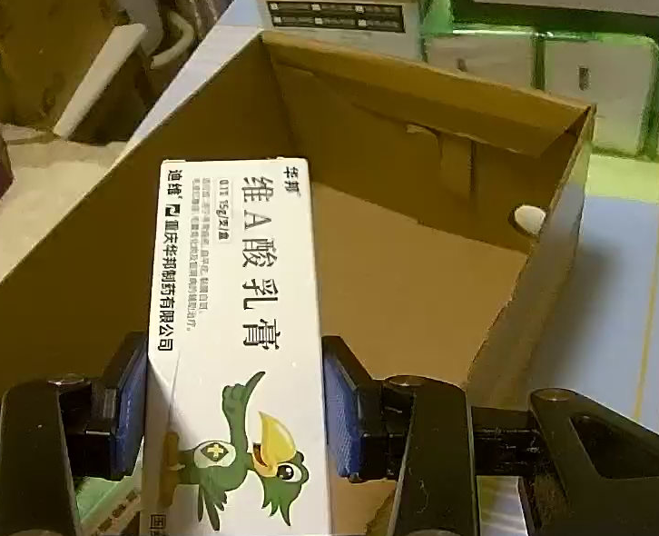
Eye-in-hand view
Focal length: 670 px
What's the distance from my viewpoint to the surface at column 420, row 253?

0.440 m from the camera.

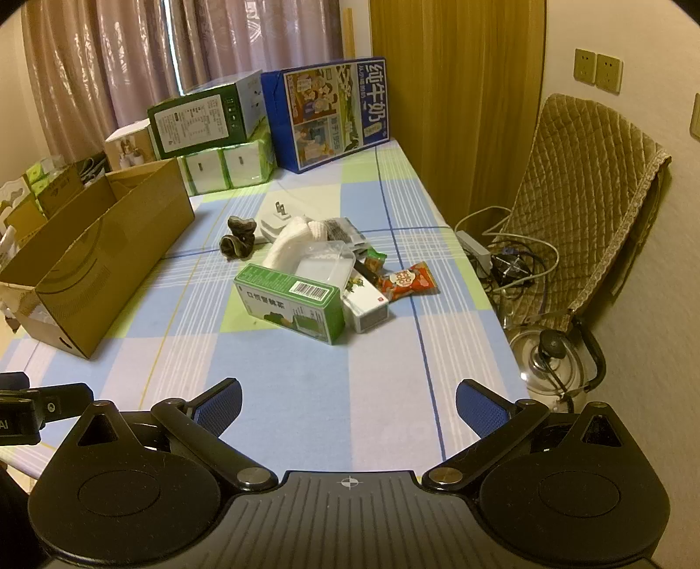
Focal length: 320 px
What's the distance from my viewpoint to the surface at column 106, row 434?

0.065 m from the camera.

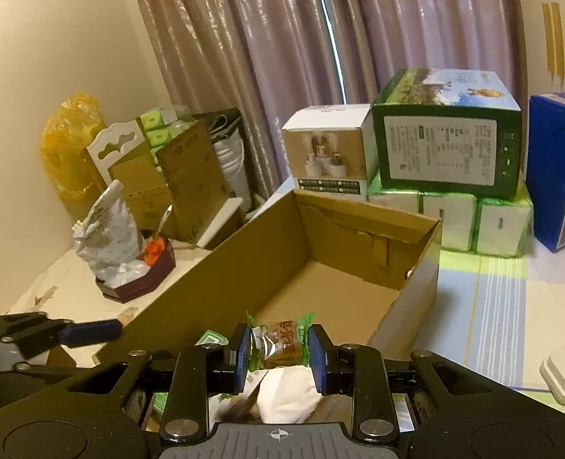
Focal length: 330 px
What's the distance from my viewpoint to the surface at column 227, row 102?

1.661 m from the camera.

